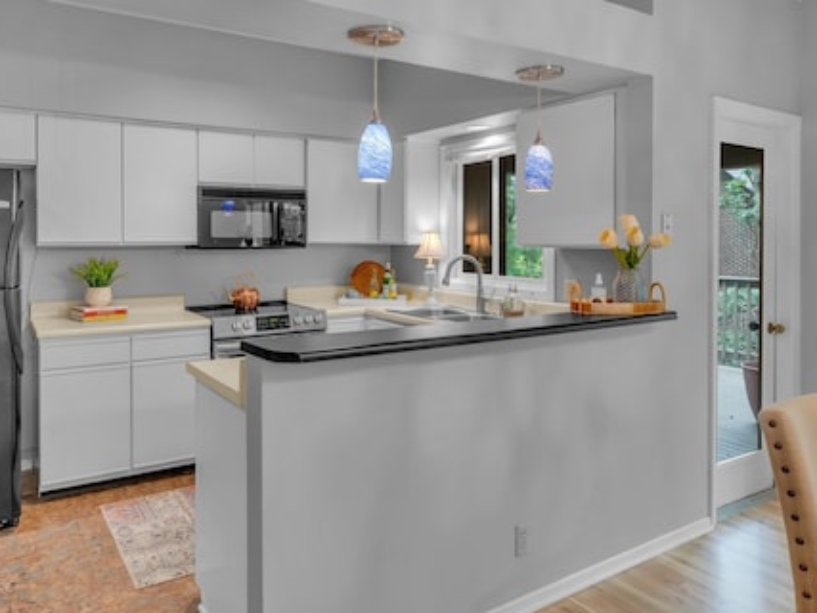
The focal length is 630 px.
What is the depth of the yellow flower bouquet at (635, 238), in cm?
275.2
